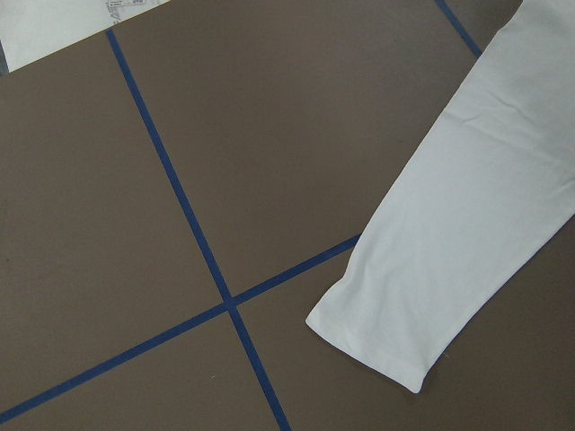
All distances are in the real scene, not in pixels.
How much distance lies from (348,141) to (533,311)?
0.27 metres

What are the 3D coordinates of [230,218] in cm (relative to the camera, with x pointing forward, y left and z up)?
(47.5, 6.5, -0.1)

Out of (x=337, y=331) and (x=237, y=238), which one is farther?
(x=237, y=238)

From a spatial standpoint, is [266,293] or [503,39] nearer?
[266,293]

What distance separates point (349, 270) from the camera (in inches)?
17.73

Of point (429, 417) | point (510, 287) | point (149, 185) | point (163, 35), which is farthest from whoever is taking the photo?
point (163, 35)

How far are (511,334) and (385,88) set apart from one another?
309 millimetres

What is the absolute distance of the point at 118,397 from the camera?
16.96 inches

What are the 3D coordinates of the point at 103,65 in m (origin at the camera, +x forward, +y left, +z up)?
(0.539, 0.238, 0.198)

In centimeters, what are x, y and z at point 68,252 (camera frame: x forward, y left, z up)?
(47.5, 24.9, -4.0)

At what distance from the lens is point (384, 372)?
422mm

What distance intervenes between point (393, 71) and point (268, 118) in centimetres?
16.5

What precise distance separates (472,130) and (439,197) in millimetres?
94

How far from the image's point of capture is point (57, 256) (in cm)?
47.4

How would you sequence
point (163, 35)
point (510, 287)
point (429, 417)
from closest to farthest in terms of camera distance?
point (429, 417) → point (510, 287) → point (163, 35)

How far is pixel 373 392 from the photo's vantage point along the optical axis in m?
0.42

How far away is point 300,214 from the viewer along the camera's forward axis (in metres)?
0.47

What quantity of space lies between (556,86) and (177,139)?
1.505 ft

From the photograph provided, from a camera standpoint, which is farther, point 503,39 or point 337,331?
point 503,39

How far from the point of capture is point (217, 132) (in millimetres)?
505

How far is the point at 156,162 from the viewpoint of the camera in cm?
49.9

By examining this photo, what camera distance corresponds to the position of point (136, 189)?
0.49 meters

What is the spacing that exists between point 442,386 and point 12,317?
1.521 ft
